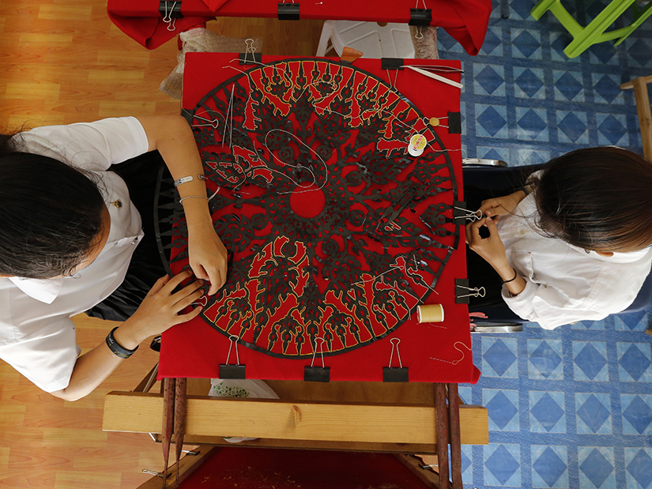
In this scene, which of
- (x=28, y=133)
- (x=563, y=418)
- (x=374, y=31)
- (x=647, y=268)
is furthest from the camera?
(x=563, y=418)

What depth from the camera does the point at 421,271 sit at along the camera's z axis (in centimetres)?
111

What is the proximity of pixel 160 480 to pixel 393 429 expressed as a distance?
620 mm

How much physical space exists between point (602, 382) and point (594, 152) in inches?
59.2

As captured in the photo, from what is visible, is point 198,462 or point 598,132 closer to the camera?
point 198,462

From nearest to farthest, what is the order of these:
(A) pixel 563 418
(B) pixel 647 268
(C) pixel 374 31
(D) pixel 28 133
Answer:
(D) pixel 28 133
(B) pixel 647 268
(C) pixel 374 31
(A) pixel 563 418

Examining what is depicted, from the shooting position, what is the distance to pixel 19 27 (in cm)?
205

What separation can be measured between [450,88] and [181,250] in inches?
35.5

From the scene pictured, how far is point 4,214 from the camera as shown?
0.72 meters

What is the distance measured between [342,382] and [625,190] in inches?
38.4

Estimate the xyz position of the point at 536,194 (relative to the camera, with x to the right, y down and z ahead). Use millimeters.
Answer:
(568, -135, 1125)

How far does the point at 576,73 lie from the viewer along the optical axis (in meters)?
2.28

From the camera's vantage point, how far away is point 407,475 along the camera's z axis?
3.82 ft

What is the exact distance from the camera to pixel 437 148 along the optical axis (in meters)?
1.17

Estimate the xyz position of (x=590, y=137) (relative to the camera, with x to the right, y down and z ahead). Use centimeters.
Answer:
(141, -57, 223)

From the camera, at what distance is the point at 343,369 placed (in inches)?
41.1

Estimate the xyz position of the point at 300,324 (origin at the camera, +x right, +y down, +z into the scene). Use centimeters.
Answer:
(-7, 21, 105)

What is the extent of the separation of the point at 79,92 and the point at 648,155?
2935mm

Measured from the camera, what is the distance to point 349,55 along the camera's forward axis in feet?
3.92

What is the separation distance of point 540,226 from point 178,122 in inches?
40.6

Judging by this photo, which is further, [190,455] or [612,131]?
[612,131]

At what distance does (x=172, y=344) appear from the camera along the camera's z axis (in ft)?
3.39

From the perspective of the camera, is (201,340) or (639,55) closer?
(201,340)
